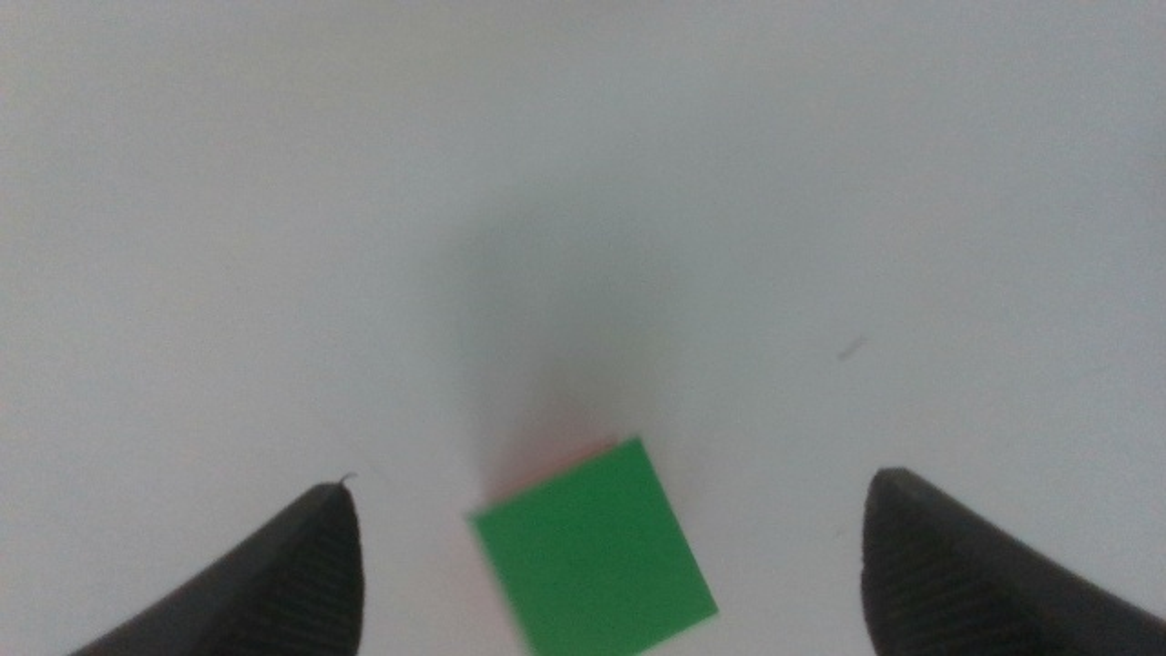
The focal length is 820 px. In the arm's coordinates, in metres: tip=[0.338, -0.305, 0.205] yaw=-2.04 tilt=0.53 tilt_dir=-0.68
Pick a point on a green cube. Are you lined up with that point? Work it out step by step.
Green cube: pixel (589, 553)
Going straight down, the gripper lands at: (562, 506)
Offset right in the picture ≈ 0.006 m
Offset up in the picture ≈ -0.012 m
Picture right, in the arm's axes = (cos(yaw), sin(yaw)) = (cos(-2.04), sin(-2.04)) = (-0.452, -0.892)
Picture up, in the arm's axes = (-sin(yaw), cos(yaw)) = (0.892, -0.452)
Move = offset right · picture right + offset up · picture up = 0.006 · (-0.452, -0.892) + (-0.012) · (0.892, -0.452) = (-0.013, 0.000) m
New position = tip + move = (0.338, -0.305) + (-0.013, 0.000) = (0.325, -0.305) m
Length of the move = √((-0.013)² + 0.000²) = 0.013 m
Lined up (within 0.02 m)? 0.013 < 0.02, so yes
